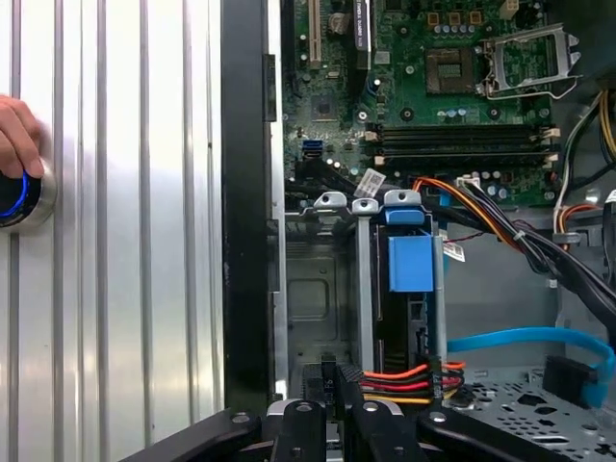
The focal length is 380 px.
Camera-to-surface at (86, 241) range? approx. 0.34 meters
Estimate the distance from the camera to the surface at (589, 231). approx. 0.28 meters
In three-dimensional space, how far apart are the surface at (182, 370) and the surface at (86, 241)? approx. 0.14 meters
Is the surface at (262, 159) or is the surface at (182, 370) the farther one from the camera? the surface at (182, 370)
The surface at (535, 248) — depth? approx. 0.26 meters
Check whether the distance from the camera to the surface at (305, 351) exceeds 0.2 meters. yes
